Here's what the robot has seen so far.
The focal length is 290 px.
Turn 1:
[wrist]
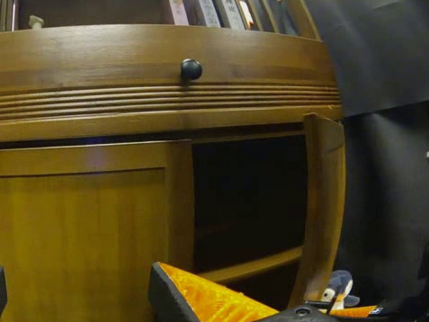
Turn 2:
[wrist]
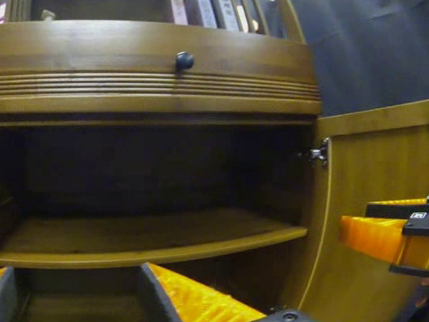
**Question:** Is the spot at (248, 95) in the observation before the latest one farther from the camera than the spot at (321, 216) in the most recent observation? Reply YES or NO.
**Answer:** NO

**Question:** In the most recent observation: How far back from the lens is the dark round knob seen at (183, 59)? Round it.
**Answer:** 0.34 m

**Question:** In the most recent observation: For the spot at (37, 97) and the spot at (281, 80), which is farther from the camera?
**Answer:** The spot at (281, 80)

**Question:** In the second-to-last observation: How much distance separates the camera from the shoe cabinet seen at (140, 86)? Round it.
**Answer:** 0.27 m

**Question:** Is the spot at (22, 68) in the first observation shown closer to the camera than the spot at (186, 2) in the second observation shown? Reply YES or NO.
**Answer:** YES

